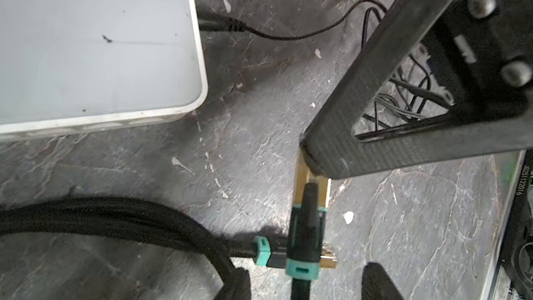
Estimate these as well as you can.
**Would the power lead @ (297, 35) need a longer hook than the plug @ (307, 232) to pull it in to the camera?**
yes

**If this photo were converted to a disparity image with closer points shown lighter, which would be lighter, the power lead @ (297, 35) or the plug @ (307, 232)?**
the plug

